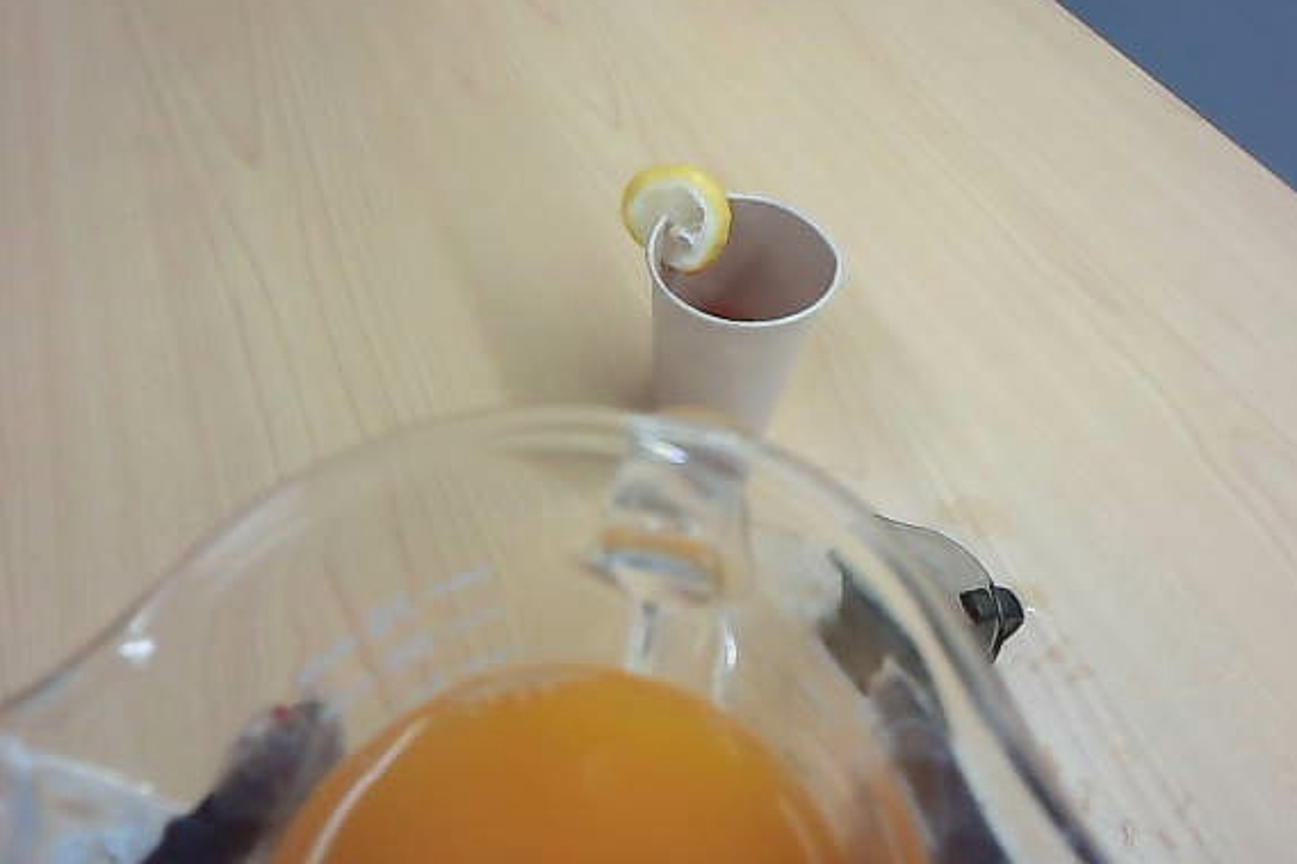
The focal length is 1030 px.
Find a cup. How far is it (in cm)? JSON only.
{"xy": [726, 333], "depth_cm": 37.4}
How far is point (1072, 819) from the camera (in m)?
0.359
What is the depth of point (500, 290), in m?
0.496
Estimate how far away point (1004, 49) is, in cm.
72.5
